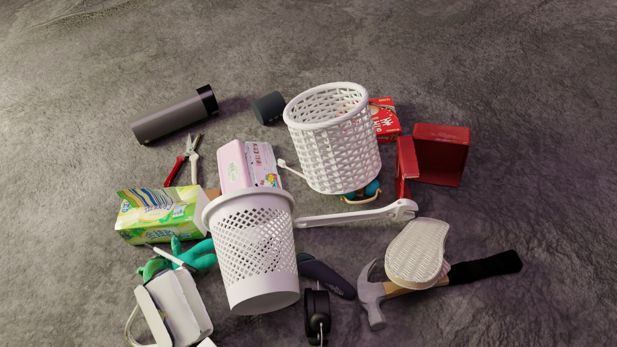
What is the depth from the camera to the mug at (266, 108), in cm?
123.4
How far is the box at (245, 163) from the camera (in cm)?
109.0
